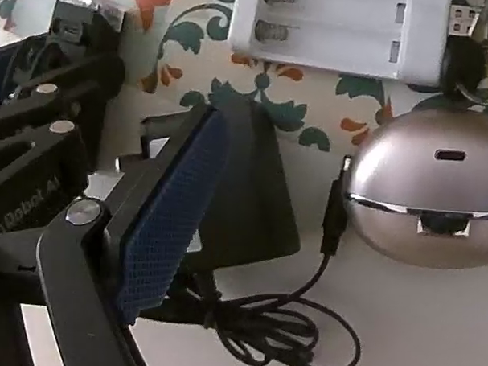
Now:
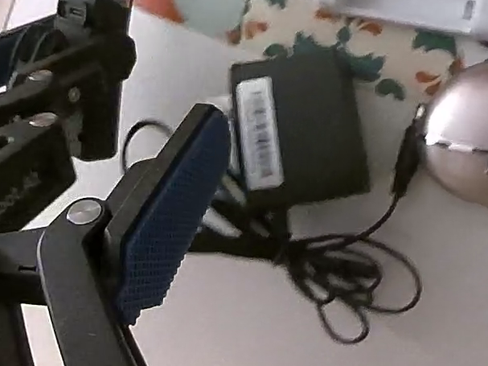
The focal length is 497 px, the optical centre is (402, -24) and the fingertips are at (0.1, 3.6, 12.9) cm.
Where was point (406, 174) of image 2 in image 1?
[335, 233]
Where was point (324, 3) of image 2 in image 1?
[237, 48]
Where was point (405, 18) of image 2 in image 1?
[325, 63]
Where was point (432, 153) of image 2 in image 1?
[359, 211]
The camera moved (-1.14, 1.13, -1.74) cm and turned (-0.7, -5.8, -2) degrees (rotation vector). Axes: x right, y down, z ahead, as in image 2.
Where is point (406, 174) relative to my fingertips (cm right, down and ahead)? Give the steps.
Same point in image 1: (335, 233)
Lens distortion: too large to triangulate
Depth by eye ≈ 16.9 cm
Right of the camera ≈ 0.1 cm
Down from the camera ≈ 7.2 cm
From the fingertips = (right, down, depth) − fingertips = (0.1, 7.2, 16.9) − (0.1, 3.6, 12.9) = (0.0, 3.6, 4.0) cm
Between the fingers? no
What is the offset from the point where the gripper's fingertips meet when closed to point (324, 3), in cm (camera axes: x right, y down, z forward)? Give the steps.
Same point in image 1: (237, 48)
Lens distortion: too large to triangulate
Depth by eye ≈ 18.9 cm
Right of the camera = (x − centre x) × depth ÷ focal length = (324 − 402) × 18.9 ÷ 497 = -3.0 cm
Down from the camera = (y − centre y) × depth ÷ focal length = (3 − (-24)) × 18.9 ÷ 497 = 1.0 cm
From the fingertips = (right, down, depth) − fingertips = (-3.0, 1.0, 18.9) − (0.1, 3.6, 12.9) = (-3.1, -2.6, 6.0) cm
Between the fingers? no
